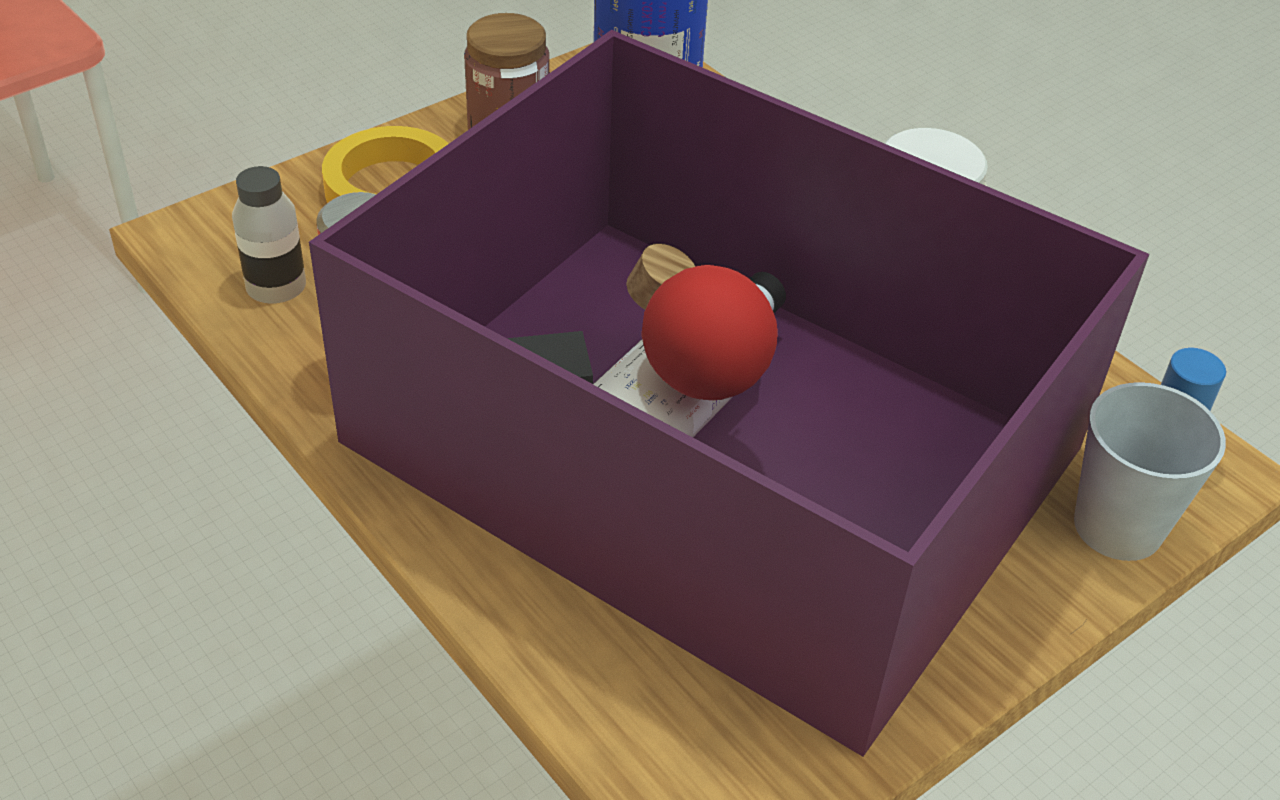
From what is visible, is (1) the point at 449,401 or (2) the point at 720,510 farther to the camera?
(1) the point at 449,401

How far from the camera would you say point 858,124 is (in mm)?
2925

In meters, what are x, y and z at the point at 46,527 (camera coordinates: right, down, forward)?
(-0.838, 0.180, 2.141)

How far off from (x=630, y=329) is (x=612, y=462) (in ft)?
0.90

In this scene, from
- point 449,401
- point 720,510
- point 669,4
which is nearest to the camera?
point 720,510

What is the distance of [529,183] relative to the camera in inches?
41.41

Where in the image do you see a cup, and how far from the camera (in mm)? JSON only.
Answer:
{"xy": [1149, 440], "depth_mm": 964}

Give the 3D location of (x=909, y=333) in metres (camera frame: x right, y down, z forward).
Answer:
(0.187, -0.046, 1.053)

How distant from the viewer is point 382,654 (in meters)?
2.01

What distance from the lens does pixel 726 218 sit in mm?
1095

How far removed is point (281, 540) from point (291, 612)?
0.13 m

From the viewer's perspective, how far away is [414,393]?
913mm

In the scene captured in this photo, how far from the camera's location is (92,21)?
10.106ft

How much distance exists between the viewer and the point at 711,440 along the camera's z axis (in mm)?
1016

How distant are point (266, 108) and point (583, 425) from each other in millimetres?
2243

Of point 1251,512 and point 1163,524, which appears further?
point 1251,512

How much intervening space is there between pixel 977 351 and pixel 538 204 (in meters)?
0.32

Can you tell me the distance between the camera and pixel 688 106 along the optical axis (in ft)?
3.46
